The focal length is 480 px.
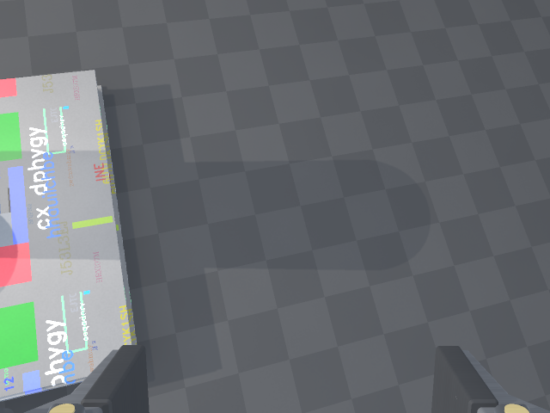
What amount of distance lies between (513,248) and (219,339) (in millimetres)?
141

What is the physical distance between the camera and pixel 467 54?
251 millimetres

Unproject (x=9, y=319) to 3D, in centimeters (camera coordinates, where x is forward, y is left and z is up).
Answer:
(17.3, 9.4, -4.0)

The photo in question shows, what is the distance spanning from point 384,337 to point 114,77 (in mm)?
168

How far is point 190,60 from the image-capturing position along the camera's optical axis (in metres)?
0.230

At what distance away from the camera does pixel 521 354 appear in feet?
0.667

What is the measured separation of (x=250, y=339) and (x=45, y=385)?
74 mm

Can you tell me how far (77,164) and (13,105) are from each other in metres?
0.037

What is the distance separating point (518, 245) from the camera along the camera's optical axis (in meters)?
0.219

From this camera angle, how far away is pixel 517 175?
0.759 ft

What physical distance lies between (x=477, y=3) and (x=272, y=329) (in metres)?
0.213

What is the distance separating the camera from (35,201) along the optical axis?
0.615 feet

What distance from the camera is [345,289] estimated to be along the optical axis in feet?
0.668

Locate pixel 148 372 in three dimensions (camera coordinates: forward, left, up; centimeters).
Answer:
(18.5, 4.8, -6.3)

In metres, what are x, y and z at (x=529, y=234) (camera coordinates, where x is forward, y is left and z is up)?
(0.222, -0.122, -0.013)

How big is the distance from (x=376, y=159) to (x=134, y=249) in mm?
117

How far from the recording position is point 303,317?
19.8 centimetres

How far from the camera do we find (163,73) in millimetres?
226
